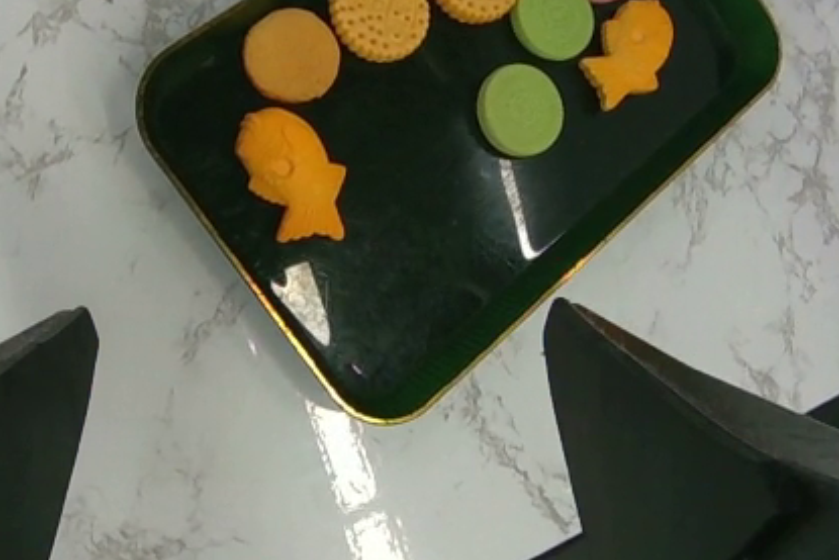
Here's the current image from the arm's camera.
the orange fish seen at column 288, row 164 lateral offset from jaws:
1.3 centimeters left.
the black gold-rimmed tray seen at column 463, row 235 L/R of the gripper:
Right.
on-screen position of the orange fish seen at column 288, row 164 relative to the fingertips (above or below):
Above.
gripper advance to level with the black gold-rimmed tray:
15.0 centimeters.
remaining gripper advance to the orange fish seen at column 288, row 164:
14.7 centimeters.
